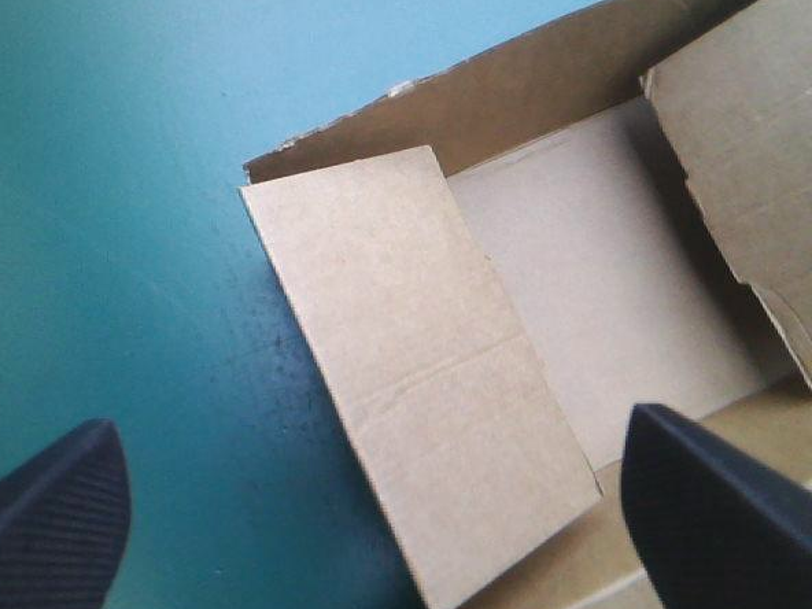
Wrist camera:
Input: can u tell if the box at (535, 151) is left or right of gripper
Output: Right.
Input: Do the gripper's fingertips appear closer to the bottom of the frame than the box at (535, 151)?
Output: Yes.
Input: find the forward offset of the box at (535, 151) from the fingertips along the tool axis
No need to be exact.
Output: 0.28 meters.
